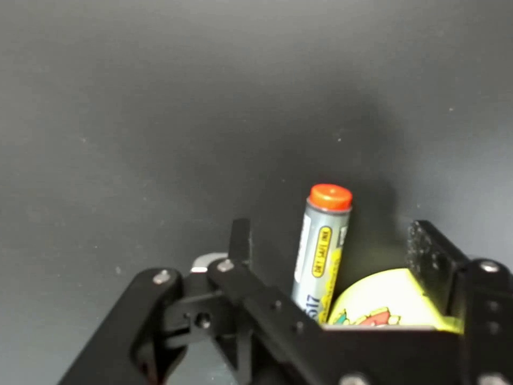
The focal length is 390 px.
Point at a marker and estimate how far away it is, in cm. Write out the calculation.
Location: (328, 202)
Endpoints: (299, 248), (340, 256)
Size in the image = sqrt((340 - 299)^2 + (256 - 248)^2) = 42 px
Actual size: about 1.8 cm
Distance = focal length * actual size / size in the image = 390 * 1.8 / 42 = 16.7 cm
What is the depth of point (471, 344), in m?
0.079
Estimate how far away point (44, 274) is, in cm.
20.6
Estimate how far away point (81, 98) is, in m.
0.171
